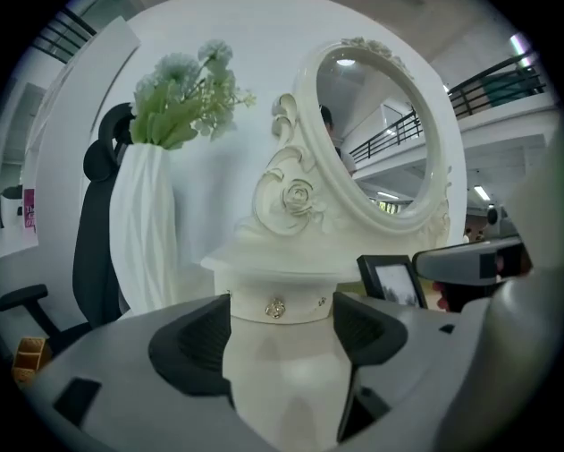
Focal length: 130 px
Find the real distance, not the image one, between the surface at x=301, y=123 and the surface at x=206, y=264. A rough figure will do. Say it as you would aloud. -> Thirty centimetres
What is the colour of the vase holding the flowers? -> White
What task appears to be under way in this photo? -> A gripper appears to be approaching the small drawer of a white dressing table, possibly to open it.
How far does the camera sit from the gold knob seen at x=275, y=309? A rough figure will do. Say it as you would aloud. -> Sixteen centimetres
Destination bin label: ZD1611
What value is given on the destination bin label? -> ZD1611
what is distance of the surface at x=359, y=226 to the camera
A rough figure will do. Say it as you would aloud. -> Twenty-eight centimetres
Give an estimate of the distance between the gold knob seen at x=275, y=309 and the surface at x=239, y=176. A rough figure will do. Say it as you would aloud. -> Twenty-seven centimetres
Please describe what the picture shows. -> The picture shows a gripper in front of a white dressing table with an ornate oval mirror, a small drawer, a framed picture, and a white vase of flowers, with a black chair to the left.
